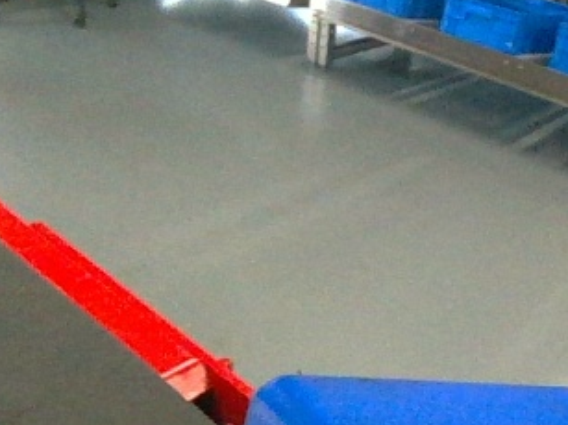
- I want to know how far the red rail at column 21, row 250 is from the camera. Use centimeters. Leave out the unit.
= 64.3
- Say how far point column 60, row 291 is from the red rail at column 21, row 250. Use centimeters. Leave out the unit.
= 7.6
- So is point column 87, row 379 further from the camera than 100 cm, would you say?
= no
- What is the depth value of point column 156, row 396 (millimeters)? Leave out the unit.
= 491
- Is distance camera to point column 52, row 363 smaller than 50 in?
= yes
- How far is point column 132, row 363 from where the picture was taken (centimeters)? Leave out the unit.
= 51.7
